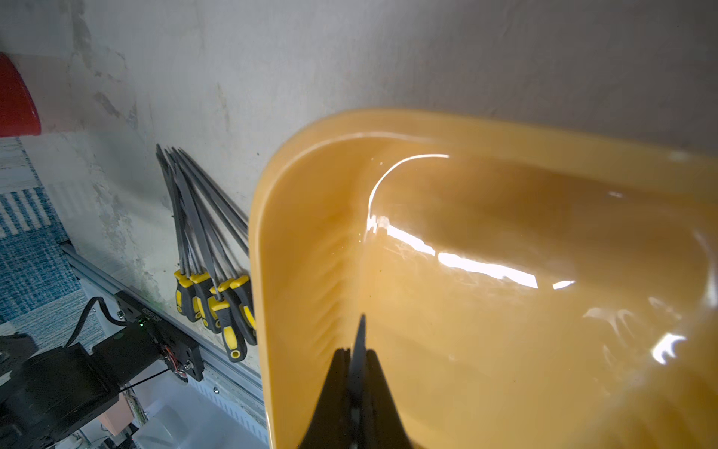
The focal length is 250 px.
In camera coordinates, the surface at column 420, row 98 has a depth of 10.8 cm.
As the crow flies, the surface at column 525, row 405 to the surface at column 588, row 122 is 13.1 cm.
From the camera's viewpoint, the closer of the surface at column 218, row 32 and the surface at column 362, row 425 is the surface at column 362, row 425.
